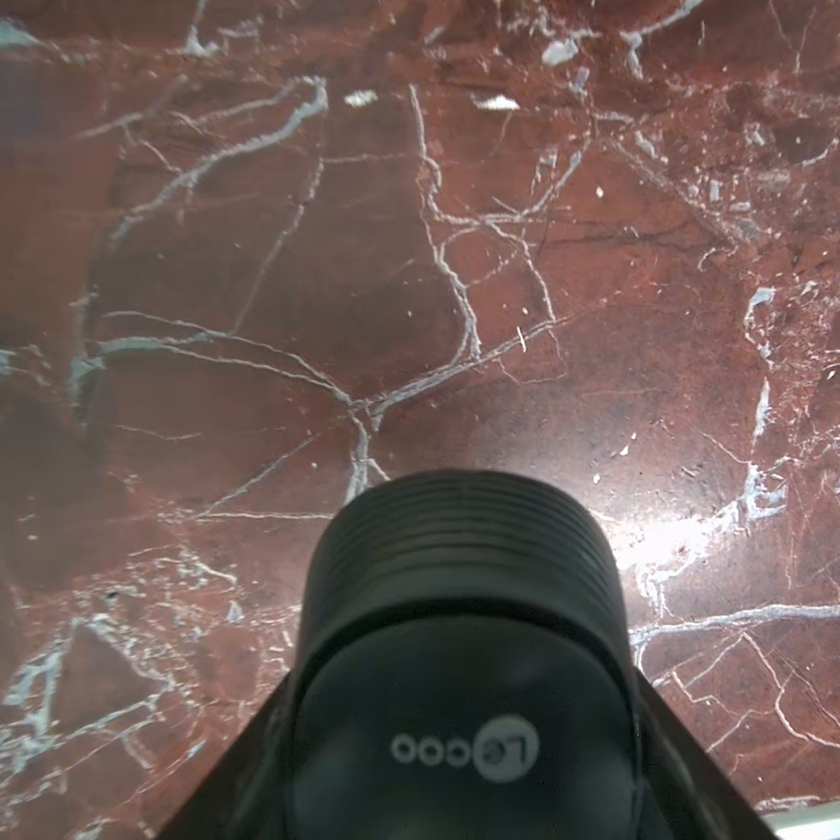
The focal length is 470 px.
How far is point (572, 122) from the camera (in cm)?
17.3
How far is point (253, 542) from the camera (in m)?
0.19
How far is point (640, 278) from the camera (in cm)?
18.2
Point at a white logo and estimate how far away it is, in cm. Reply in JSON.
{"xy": [502, 750], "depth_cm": 6.4}
